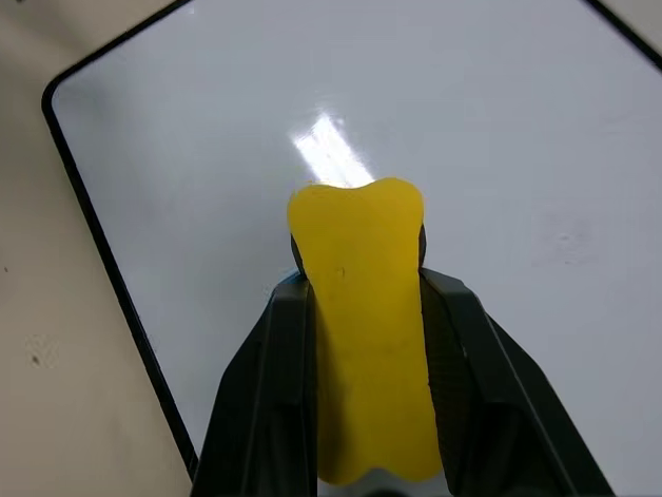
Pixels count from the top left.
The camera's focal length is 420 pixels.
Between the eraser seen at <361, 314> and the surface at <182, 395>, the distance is 8.0 cm.
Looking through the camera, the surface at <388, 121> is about 15.4 cm away.
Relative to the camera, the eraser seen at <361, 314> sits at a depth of 9.0 cm.
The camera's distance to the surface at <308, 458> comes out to 6.7 cm.
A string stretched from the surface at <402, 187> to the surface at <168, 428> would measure 10.5 cm.
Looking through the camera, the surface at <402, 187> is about 10.3 cm away.
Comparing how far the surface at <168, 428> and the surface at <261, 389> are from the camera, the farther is the surface at <168, 428>.
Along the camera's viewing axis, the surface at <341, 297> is 9.1 cm out.
